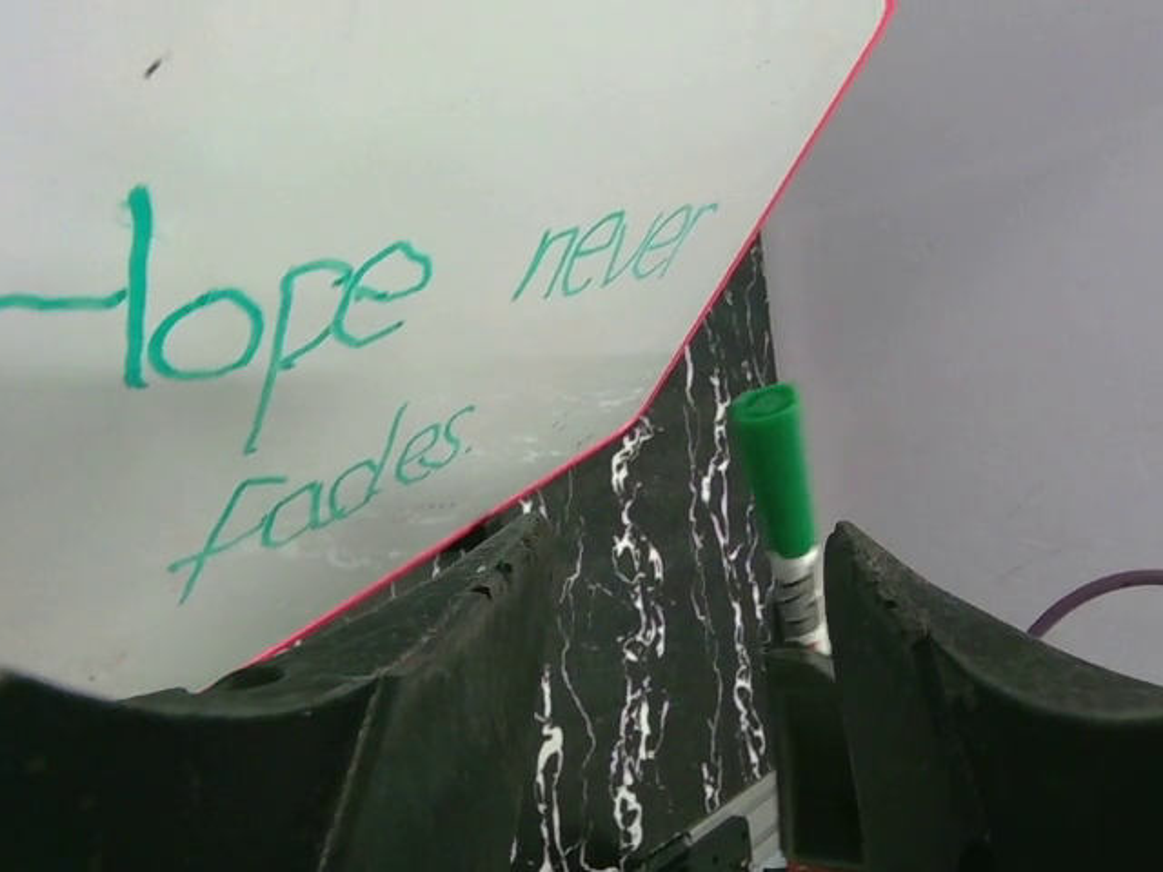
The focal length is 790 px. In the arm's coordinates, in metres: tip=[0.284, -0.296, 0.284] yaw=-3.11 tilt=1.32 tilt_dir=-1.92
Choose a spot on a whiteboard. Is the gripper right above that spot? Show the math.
Whiteboard: pixel (346, 227)
Going straight down, the gripper lands at: (233, 574)
Gap right in the picture ≈ -0.033 m (measured in the arm's xy plane; from this camera angle, the point appears right of the landing spot)
Gap up in the picture ≈ 0.073 m
Picture right, in the arm's axes = (cos(yaw), sin(yaw)) = (cos(-3.11), sin(-3.11)) = (-1.000, -0.032)
Picture up, in the arm's axes = (-sin(yaw), cos(yaw)) = (0.032, -1.000)
Move = gap right × picture right + gap up × picture up = -0.033 × (-1.000, -0.032) + 0.073 × (0.032, -1.000) = (0.035, -0.072) m
Goal = tip + move = (0.284, -0.296) + (0.035, -0.072) = (0.319, -0.368) m
Distance to move = √(0.035² + (-0.072)²) = 0.080 m
Lined up (within 0.02 m)? 0.080 ≥ 0.02, so no
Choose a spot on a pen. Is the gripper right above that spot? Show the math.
Pen: pixel (767, 409)
Going straight down, the gripper lands at: (233, 574)
Gap right in the picture ≈ 0.002 m
Gap up in the picture ≈ 0.022 m
Picture right, in the arm's axes = (cos(yaw), sin(yaw)) = (cos(-3.11), sin(-3.11)) = (-1.000, -0.032)
Picture up, in the arm's axes = (-sin(yaw), cos(yaw)) = (0.032, -1.000)
Move = gap right × picture right + gap up × picture up = 0.002 × (-1.000, -0.032) + 0.022 × (0.032, -1.000) = (-0.001, -0.022) m
Goal = tip + move = (0.284, -0.296) + (-0.001, -0.022) = (0.283, -0.318) m
Distance to move = √((-0.001)² + (-0.022)²) = 0.022 m
Lined up (within 0.02 m)? 0.022 ≥ 0.02, so no
